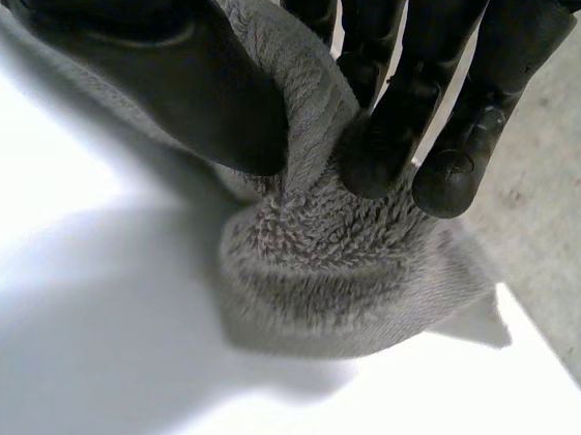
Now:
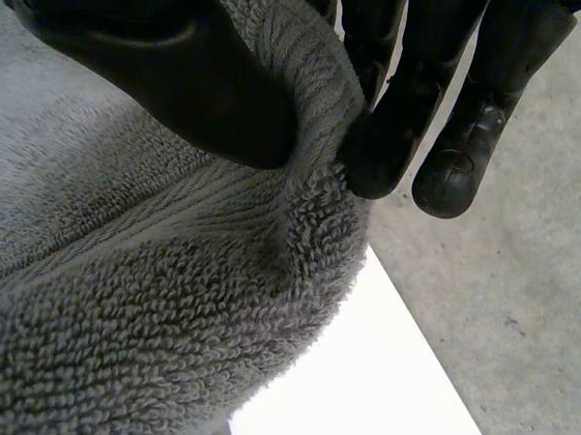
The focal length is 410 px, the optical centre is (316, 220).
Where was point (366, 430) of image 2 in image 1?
out of view
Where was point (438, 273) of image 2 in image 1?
[562, 277]
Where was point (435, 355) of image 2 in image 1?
[563, 366]
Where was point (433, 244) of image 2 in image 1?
[554, 246]
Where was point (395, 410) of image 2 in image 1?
[546, 424]
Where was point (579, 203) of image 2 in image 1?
out of view
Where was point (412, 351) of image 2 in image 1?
[544, 361]
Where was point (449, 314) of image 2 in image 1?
[578, 320]
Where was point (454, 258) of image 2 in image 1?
[580, 260]
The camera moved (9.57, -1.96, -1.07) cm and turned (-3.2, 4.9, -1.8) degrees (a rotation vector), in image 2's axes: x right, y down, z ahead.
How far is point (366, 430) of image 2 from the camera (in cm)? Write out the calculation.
In image 1: out of view, so can't triangulate
Depth by eye ~ 37.3 cm
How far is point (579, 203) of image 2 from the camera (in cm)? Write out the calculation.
In image 1: out of view, so can't triangulate
Depth by eye ~ 44.8 cm
